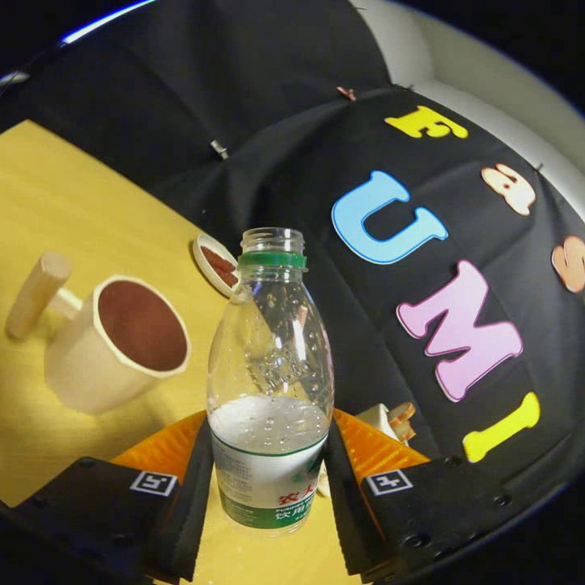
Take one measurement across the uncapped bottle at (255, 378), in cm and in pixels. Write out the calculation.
Actual size ≈ 5.4 cm
Opposite edges: (206, 377), (333, 380)
Size in the image = √((333 − 206)² + (380 − 377)²) = 127 px
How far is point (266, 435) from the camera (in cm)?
9.6
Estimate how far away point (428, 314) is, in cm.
64.1
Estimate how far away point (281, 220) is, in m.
0.89
